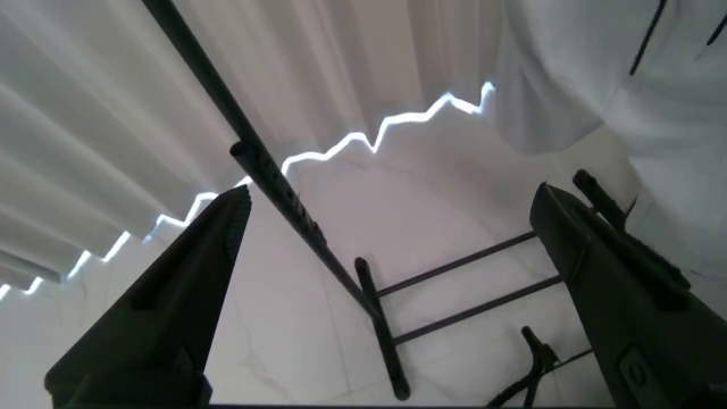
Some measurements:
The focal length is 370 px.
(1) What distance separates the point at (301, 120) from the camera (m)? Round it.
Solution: 1.31
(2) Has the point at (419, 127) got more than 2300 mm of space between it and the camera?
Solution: No
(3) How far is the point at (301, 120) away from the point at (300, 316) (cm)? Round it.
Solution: 67
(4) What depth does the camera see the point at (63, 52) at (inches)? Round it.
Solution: 36
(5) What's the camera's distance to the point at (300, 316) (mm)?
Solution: 1106
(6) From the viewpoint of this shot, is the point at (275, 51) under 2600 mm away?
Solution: Yes
